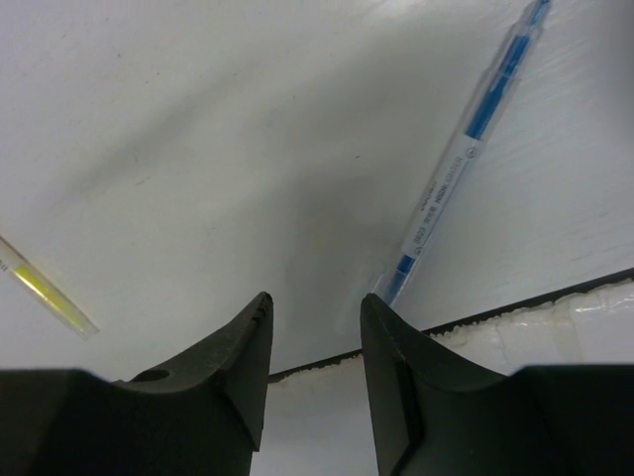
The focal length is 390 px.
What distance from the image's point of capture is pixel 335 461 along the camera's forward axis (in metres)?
0.222

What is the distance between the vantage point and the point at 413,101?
0.422 feet

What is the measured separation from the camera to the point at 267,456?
0.236m

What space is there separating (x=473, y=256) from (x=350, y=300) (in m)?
0.055

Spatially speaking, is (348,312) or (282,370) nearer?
(348,312)

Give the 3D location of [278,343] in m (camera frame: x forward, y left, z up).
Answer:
(0.193, 0.021, -0.051)

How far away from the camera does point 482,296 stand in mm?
156

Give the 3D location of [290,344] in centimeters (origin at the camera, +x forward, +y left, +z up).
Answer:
(19.2, 1.5, -5.1)

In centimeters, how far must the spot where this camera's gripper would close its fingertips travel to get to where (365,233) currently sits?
3.3

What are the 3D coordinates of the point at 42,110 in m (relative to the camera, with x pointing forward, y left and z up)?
(0.163, 0.118, 0.055)

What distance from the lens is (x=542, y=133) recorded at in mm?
124

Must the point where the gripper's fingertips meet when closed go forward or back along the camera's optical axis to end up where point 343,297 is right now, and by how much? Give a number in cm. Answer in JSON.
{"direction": "forward", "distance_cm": 2.3}

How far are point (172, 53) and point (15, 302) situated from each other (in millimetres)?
187

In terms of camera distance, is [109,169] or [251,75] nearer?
[251,75]

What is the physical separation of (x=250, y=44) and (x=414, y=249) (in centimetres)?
9.5

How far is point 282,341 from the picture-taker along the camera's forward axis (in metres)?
0.192

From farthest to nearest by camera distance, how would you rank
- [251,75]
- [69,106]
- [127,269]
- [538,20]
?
[127,269] → [69,106] → [251,75] → [538,20]

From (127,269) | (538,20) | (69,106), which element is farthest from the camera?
(127,269)

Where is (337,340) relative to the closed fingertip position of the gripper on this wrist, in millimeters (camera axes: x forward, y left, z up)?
(35, -9, -24)

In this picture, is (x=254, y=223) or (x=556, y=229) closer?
(x=556, y=229)

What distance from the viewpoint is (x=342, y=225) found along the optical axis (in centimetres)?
15.6

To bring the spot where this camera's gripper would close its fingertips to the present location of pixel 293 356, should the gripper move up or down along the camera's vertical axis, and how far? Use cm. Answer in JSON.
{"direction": "down", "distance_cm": 3.5}

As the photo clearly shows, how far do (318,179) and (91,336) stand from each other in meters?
0.172

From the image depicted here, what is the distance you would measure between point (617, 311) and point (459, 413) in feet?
0.433

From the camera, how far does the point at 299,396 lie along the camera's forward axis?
8.01 inches

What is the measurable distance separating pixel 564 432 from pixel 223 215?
0.494 ft

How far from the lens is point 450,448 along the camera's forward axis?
0.183ft
